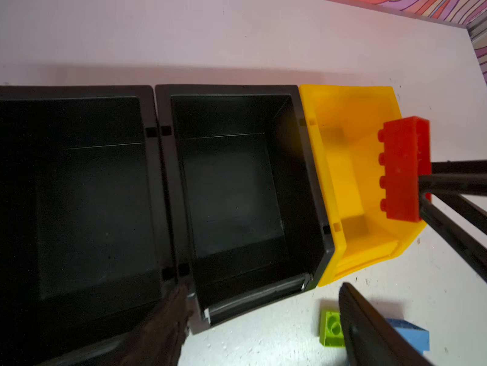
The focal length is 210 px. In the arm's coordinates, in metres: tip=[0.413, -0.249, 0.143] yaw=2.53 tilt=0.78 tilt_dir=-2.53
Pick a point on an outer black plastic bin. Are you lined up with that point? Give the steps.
Outer black plastic bin: pixel (63, 92)
Where the gripper would land if it went straight down: (222, 264)
Error right in the image ≈ -0.117 m
Error up in the image ≈ 0.110 m
Image right, in the arm's axes = (cos(yaw), sin(yaw)) = (cos(2.53), sin(2.53)) = (-0.819, 0.574)
Image up, in the arm's axes = (-sin(yaw), cos(yaw)) = (-0.574, -0.819)
Move = error right × image right + error up × image up = -0.117 × (-0.819, 0.574) + 0.110 × (-0.574, -0.819) = (0.033, -0.157) m
Goal = tip + move = (0.413, -0.249) + (0.033, -0.157) = (0.446, -0.406) m
Distance to move = √(0.033² + (-0.157)²) = 0.160 m
Lined up (within 0.02 m)? 0.160 ≥ 0.02, so no
